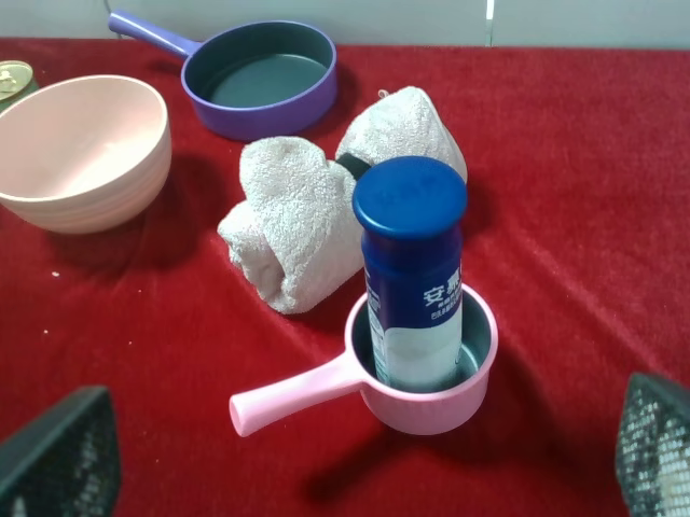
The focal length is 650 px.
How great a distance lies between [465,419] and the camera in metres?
0.38

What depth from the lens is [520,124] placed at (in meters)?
0.56

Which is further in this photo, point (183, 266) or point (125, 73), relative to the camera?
point (125, 73)

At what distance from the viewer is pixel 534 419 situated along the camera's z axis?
1.266 feet

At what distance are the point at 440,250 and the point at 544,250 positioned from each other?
0.717ft

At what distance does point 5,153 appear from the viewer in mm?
514

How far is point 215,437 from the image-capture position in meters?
0.40

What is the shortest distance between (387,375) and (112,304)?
0.22 meters

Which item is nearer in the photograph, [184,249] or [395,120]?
[395,120]

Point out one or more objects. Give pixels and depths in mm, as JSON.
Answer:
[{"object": "bottle", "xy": [412, 275], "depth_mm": 283}, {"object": "cup", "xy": [431, 411], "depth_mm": 354}]

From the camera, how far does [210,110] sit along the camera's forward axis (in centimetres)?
56.2

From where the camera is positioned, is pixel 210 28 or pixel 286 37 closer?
pixel 286 37

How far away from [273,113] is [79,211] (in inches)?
7.08

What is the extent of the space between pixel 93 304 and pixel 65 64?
0.34 metres

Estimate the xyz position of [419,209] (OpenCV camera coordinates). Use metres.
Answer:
(0.030, -0.020, 0.268)

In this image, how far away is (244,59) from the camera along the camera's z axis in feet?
2.14

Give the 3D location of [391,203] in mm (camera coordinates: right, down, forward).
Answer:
(18, -23, 273)

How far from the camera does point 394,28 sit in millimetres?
657
